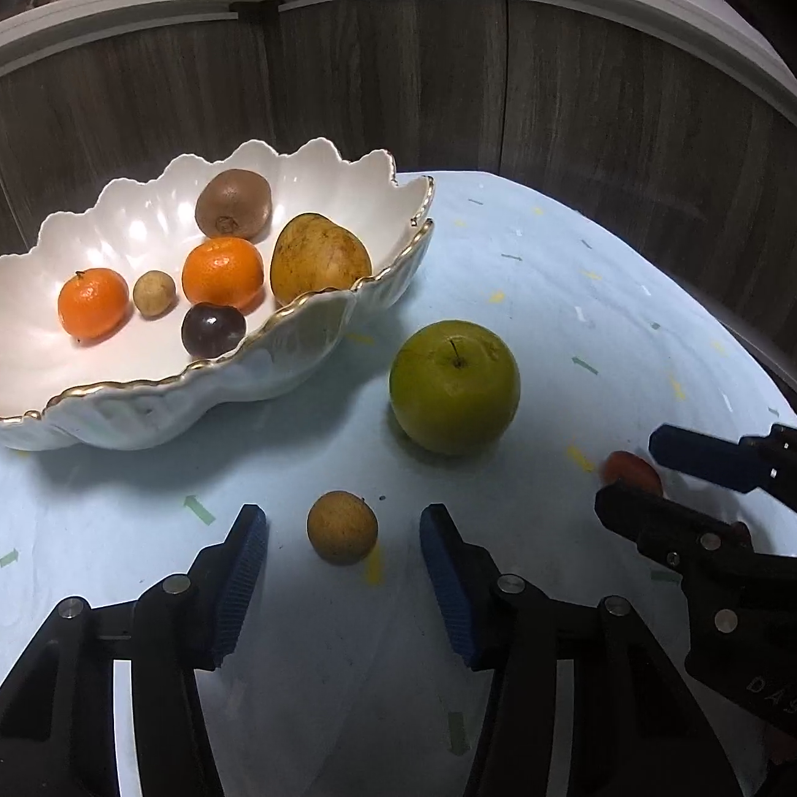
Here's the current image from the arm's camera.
Measured in real life, the longer item of the shiny green apple and the small tan round fruit at pixel 341,524 is the shiny green apple.
To reach the horizontal middle of the picture, the bowl at pixel 32,388 must slide right.
In this picture, the bowl at pixel 32,388 is positioned, with respect to the shiny green apple, to the left.
The horizontal direction the bowl at pixel 32,388 must move in the image to reach the small tan round fruit at pixel 341,524 is right.
the depth move for the dark wood panelling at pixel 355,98 to reach the small tan round fruit at pixel 341,524, relative to the camera, is closer
The answer for where the bowl at pixel 32,388 is vertically in the image relative to the dark wood panelling is down.
Vertical direction in the photo, the small tan round fruit at pixel 341,524 to the shiny green apple: up.
